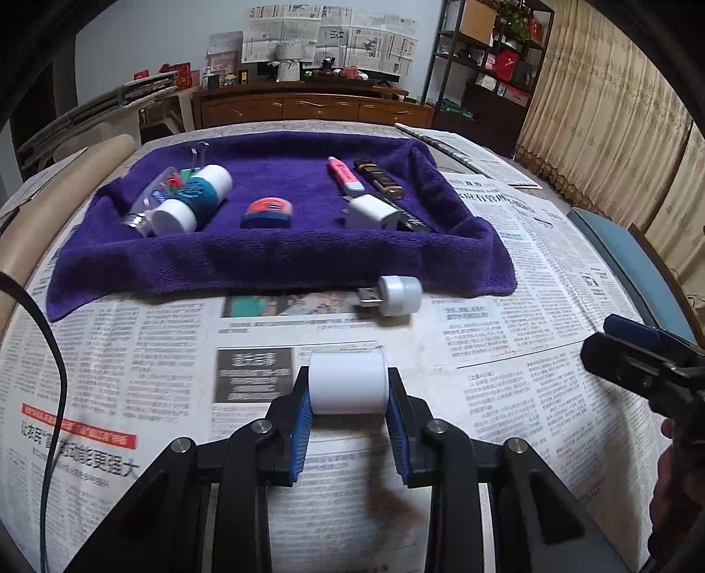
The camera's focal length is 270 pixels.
Operator: If a card slides sideways across the lens and the teal-and-white tube is still visible after the brown lighter is hidden, which side did the card come from, right or left?
Robot: right
Operator: Would the teal-and-white tube be left of centre in a horizontally flipped copy of this image?
Robot: no
